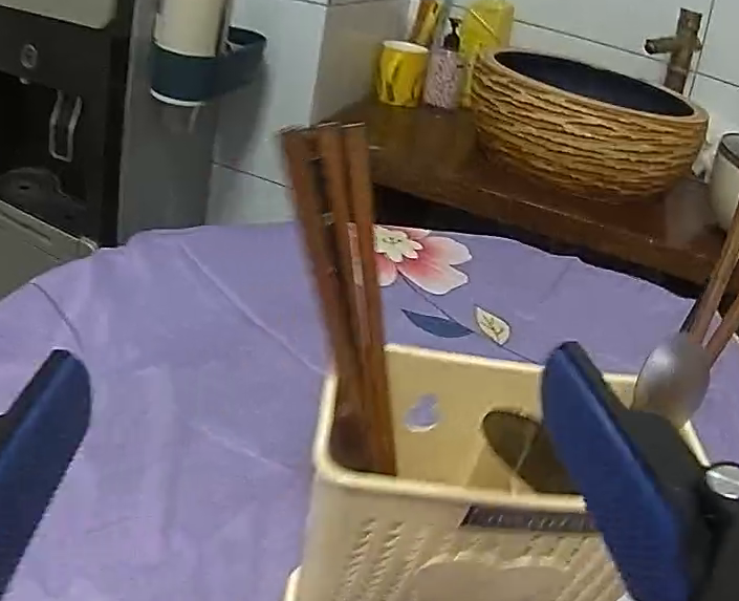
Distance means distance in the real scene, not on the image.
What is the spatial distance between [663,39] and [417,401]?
38.05 inches

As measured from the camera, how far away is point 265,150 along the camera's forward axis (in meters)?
0.998

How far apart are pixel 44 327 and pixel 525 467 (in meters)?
0.337

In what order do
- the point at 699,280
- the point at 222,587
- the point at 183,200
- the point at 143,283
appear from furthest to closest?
1. the point at 183,200
2. the point at 699,280
3. the point at 143,283
4. the point at 222,587

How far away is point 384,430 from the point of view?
0.250 meters

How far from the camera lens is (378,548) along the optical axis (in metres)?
0.207

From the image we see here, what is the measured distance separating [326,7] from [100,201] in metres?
0.426

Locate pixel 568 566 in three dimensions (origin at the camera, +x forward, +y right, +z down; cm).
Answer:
(21.4, 7.2, 9.9)

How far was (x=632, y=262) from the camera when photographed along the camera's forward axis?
799 mm

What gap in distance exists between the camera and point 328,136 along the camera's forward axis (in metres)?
0.211

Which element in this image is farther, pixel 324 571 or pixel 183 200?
pixel 183 200

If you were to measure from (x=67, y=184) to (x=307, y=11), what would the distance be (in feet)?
1.426

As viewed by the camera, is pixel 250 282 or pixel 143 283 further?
pixel 250 282

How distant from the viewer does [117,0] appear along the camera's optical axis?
2.150ft

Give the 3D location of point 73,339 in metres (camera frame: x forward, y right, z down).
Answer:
(0.418, -0.205, 0.033)

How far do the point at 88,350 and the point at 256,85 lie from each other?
0.652 m

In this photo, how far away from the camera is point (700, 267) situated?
2.520 ft

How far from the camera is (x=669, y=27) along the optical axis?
1036 millimetres

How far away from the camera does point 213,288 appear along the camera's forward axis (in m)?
0.508

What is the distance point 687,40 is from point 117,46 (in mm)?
922

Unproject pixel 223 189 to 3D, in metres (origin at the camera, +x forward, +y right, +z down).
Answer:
(1.059, -0.247, -0.185)

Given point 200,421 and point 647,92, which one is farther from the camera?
point 647,92

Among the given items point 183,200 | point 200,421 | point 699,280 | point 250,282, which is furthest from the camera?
point 183,200
